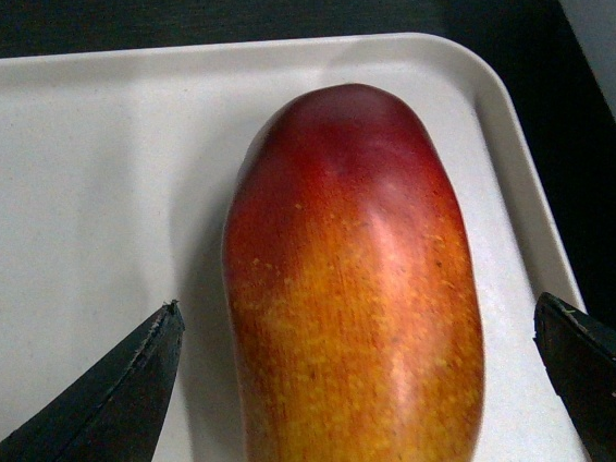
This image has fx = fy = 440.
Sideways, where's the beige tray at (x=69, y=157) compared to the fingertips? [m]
That's 0.095 m left.

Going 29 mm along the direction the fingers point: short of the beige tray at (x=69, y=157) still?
Yes.

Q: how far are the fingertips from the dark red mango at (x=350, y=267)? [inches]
Approximately 0.8 in.

